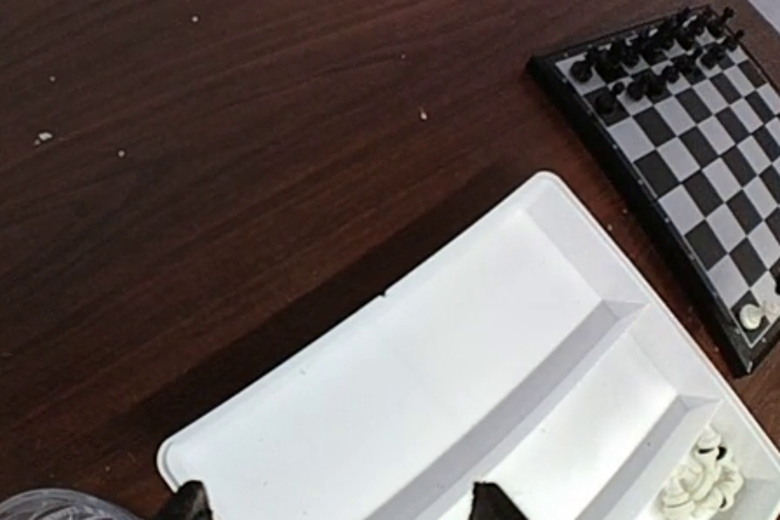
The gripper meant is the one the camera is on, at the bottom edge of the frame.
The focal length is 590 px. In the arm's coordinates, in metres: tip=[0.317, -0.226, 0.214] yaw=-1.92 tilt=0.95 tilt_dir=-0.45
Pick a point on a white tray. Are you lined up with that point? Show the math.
White tray: pixel (523, 364)
Going straight down, the gripper lands at: (284, 510)
Offset right in the image ≈ 0.134 m
Offset up in the image ≈ 0.081 m
Image right, in the arm's axes = (cos(yaw), sin(yaw)) = (cos(-1.92), sin(-1.92)) = (-0.342, -0.940)
Image up, in the arm's axes = (-sin(yaw), cos(yaw)) = (0.940, -0.342)
Move = offset right × image right + offset up × image up = 0.134 × (-0.342, -0.940) + 0.081 × (0.940, -0.342) = (0.030, -0.154) m
New position = tip + move = (0.317, -0.226) + (0.030, -0.154) = (0.347, -0.380) m
Length of the move = √(0.030² + (-0.154)²) = 0.157 m
Lined up (within 0.02 m)? 0.157 ≥ 0.02, so no
